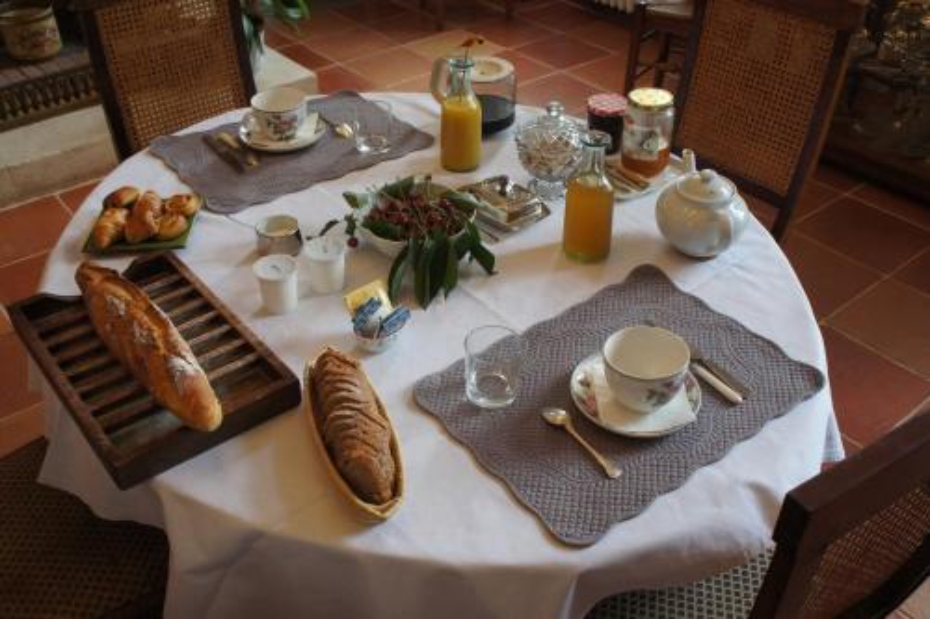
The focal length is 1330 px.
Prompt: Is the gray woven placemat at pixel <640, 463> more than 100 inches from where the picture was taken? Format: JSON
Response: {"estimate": false}

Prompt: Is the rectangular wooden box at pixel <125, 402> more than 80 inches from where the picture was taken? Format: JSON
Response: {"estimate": false}

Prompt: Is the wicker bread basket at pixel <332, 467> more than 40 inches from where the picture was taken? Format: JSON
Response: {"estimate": true}

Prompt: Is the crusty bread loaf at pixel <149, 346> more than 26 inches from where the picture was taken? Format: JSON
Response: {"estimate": true}

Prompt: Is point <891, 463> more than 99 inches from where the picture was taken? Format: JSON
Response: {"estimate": false}

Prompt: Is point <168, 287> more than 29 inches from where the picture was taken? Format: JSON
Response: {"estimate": true}

